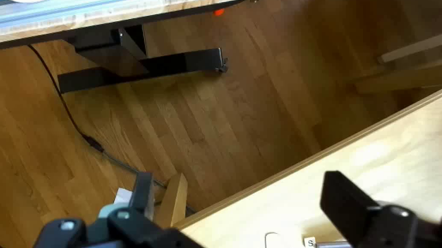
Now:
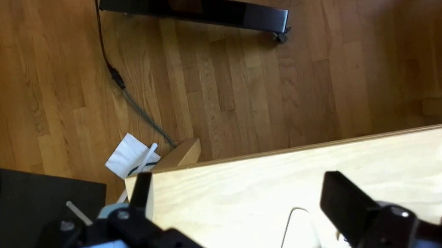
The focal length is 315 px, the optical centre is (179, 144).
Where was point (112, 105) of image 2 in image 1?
[98, 168]
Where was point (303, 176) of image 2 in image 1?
[264, 210]
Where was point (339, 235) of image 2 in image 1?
[304, 243]
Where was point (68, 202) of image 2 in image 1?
out of view
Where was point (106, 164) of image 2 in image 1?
hidden
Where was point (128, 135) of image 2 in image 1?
[119, 189]
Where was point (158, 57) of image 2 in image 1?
[124, 114]
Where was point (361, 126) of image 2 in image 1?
[312, 119]
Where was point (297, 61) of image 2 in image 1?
[242, 82]
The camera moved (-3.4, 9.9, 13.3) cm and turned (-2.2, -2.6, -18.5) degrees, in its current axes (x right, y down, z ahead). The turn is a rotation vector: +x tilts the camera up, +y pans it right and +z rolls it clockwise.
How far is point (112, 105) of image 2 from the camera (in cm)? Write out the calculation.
Match in image 1: (98, 168)
Lens distortion: small
Corrected for the turn = (98, 168) rotated by (2.2, 2.6, 18.5) degrees = (111, 132)
Disparity in y = 132 − 105 = 27 px
Pixels from centre = 132 − 144 = -12 px
Depth = (focal length × move down − pixels from centre × move ahead) ÷ disparity = (315 × 9.9 − (-12) × 13.3) ÷ 27 = (3118.5 − (-159.6)) ÷ 27 = 3278.1 ÷ 27 = 121.4 cm
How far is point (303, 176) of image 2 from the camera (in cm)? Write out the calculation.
Match in image 1: (264, 210)
Lens distortion: small
Corrected for the turn = (264, 210) rotated by (2.2, 2.6, 18.5) degrees = (255, 224)
Disparity in x = 255 − 303 = -48 px
Pixels from centre = 255 − 179 = 76 px
Depth = (focal length × move right − pixels from centre × move ahead) ÷ disparity = (315 × (-3.4) − 76 × 13.3) ÷ (-48) = (-1071 − 1010.8) ÷ (-48) = -2081.8 ÷ (-48) = 43.4 cm
